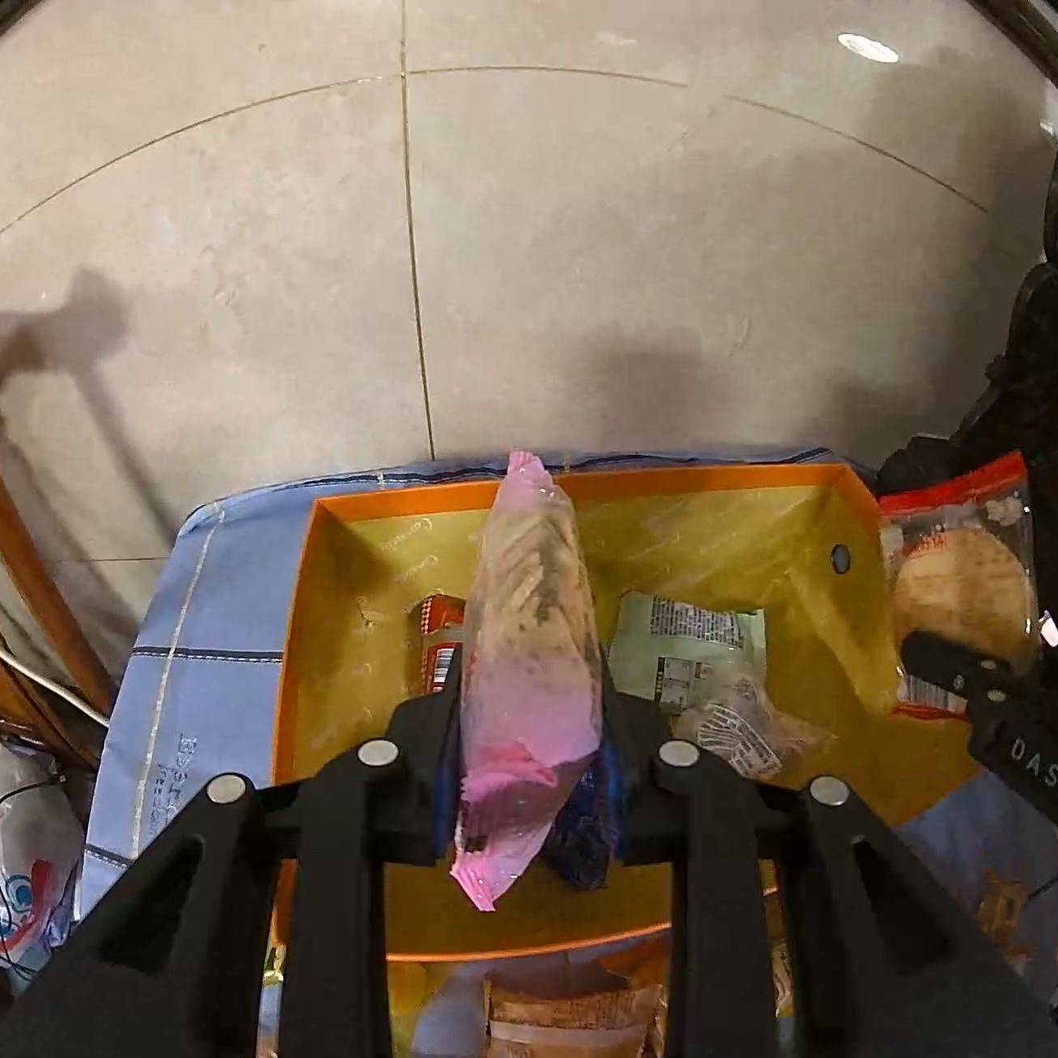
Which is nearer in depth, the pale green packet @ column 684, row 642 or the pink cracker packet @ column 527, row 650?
The pink cracker packet is closer to the camera.
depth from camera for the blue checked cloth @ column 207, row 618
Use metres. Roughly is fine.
Close to 0.32 metres.
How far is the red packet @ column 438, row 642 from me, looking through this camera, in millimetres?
Roughly 303 millimetres.
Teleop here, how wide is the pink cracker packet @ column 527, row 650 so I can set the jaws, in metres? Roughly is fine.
The pink cracker packet @ column 527, row 650: about 0.03 metres.
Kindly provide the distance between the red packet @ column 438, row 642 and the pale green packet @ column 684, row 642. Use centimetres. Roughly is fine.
About 15 centimetres apart.
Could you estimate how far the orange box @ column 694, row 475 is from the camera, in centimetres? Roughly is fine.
Roughly 27 centimetres from the viewpoint.
